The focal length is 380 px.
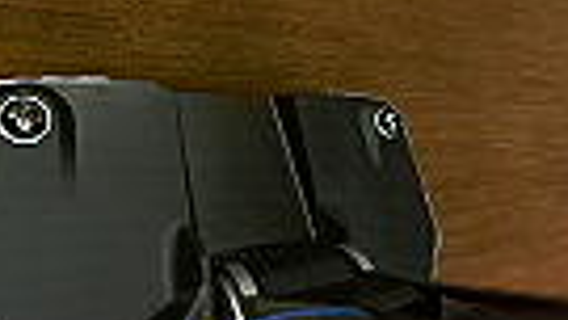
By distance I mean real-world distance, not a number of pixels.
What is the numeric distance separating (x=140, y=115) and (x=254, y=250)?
0.755 ft

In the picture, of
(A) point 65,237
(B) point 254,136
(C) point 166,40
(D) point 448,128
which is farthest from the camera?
(D) point 448,128

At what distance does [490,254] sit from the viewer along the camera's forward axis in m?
1.137

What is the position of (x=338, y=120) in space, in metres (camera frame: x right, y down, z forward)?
(0.089, -0.066, 0.629)

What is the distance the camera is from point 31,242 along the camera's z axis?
389 mm

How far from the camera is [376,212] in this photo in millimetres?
612

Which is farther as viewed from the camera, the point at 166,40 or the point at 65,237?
the point at 166,40

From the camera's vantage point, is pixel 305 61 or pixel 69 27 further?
pixel 305 61

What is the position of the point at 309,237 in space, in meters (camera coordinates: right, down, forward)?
(0.036, 0.113, 0.563)

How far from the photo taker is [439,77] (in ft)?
3.549

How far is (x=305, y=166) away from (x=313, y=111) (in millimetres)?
93

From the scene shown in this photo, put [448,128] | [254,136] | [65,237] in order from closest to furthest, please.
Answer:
1. [65,237]
2. [254,136]
3. [448,128]

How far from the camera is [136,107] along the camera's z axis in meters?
0.473

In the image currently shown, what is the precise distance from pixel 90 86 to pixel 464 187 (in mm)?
1007

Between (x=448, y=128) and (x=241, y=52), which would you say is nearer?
(x=241, y=52)

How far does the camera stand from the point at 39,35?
0.701 m

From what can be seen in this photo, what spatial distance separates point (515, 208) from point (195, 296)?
129.6cm

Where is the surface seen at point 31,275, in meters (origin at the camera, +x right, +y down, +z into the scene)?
(-0.260, 0.119, 0.383)

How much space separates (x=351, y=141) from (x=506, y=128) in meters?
0.832

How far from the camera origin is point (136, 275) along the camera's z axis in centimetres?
42.1

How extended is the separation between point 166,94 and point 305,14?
571 millimetres

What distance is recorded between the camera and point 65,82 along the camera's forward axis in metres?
0.438

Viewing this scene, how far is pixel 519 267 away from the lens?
1.192m
